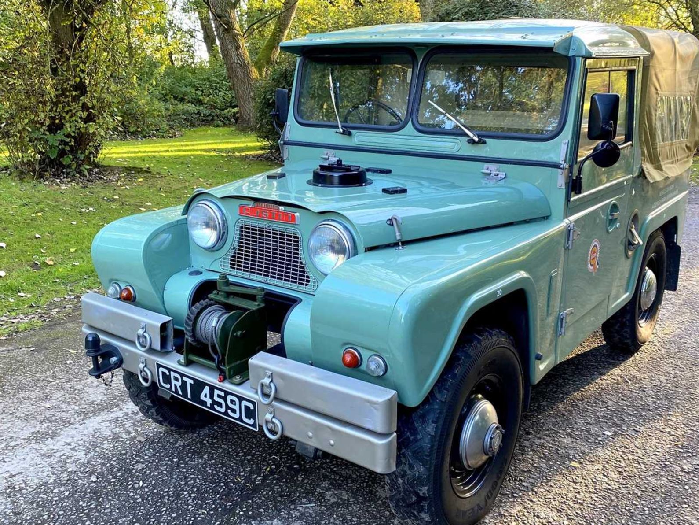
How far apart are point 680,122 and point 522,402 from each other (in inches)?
117

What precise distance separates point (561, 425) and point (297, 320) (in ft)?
6.47

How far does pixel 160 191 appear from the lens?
32.2 ft

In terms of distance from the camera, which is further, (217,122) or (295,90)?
(217,122)

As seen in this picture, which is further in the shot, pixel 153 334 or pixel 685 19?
pixel 685 19

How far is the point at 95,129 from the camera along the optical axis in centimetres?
965

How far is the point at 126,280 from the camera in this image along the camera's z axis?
3.26m

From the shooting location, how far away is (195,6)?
2621cm

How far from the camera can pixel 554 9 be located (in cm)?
1275

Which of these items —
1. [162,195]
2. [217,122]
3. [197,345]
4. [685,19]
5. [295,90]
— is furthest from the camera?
[217,122]

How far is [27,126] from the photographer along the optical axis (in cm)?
912

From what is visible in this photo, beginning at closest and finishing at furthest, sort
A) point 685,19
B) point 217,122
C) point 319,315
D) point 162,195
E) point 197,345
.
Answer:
point 319,315 < point 197,345 < point 162,195 < point 685,19 < point 217,122

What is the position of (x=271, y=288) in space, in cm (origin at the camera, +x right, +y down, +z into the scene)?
(-37, 12, 307)

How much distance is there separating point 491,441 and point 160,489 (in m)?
1.65

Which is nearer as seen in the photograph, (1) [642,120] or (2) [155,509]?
(2) [155,509]

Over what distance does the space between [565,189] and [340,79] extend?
1.57 meters

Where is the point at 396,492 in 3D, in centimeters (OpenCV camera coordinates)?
(18, 90, 251)

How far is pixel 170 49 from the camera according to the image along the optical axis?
75.8 feet

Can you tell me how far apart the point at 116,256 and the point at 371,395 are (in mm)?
1672

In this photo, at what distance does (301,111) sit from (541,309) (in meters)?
2.04

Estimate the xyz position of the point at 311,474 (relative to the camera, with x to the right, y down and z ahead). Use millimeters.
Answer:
(-194, 1088, 3304)

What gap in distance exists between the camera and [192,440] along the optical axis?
3.65 metres

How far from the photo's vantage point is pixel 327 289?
242cm
